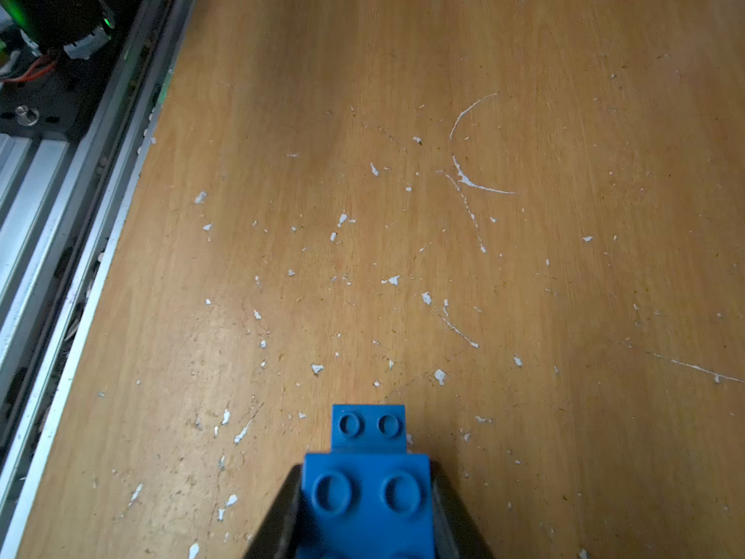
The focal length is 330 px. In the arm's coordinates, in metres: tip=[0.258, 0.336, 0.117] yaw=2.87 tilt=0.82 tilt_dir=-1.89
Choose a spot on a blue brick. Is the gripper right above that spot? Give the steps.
Blue brick: pixel (367, 425)
Where the gripper would land: (357, 481)
Gap right in the picture ≈ 0.005 m
Gap up in the picture ≈ 0.014 m
Picture right, in the arm's axes = (cos(yaw), sin(yaw)) = (cos(2.87), sin(2.87)) = (-0.963, 0.268)
Picture up, in the arm's axes = (-sin(yaw), cos(yaw)) = (-0.268, -0.963)
Move = gap right × picture right + gap up × picture up = 0.005 × (-0.963, 0.268) + 0.014 × (-0.268, -0.963) = (-0.009, -0.012) m
Goal = tip + move = (0.258, 0.336) + (-0.009, -0.012) = (0.249, 0.324) m
Length of the move = √((-0.009)² + (-0.012)²) = 0.015 m
Lined up (within 0.02 m)? 0.015 < 0.02, so yes
